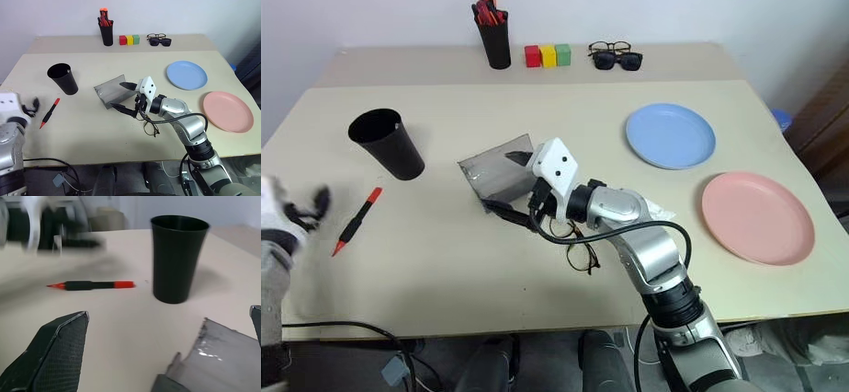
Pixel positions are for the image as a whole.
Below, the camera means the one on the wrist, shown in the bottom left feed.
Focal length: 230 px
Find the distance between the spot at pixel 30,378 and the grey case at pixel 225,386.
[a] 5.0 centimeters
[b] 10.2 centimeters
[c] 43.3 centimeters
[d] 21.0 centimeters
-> [d]
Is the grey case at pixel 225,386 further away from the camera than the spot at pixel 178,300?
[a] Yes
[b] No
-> [b]
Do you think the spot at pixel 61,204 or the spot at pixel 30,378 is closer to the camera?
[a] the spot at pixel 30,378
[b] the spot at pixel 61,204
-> [a]
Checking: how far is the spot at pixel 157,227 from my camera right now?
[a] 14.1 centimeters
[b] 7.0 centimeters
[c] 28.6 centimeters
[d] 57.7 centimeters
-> [c]
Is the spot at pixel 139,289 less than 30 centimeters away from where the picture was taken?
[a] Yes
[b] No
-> [b]
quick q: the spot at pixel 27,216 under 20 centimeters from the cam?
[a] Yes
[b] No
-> [b]
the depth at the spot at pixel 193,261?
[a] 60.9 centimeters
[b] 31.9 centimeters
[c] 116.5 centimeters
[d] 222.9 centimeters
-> [b]
